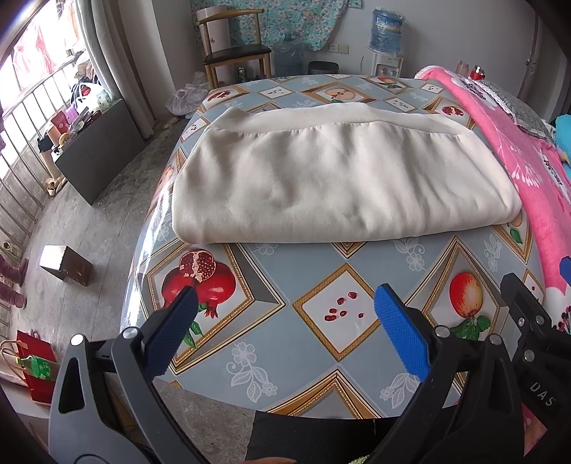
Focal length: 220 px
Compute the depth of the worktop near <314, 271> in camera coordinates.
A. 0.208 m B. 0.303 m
A
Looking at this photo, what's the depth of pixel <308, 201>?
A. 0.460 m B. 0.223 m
B
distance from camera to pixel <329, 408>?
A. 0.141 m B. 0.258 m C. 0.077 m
A
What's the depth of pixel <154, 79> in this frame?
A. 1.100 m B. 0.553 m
A
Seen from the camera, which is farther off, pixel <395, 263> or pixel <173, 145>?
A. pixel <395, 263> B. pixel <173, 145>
B
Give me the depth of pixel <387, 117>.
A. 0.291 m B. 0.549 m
A
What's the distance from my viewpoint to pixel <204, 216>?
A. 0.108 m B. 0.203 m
B
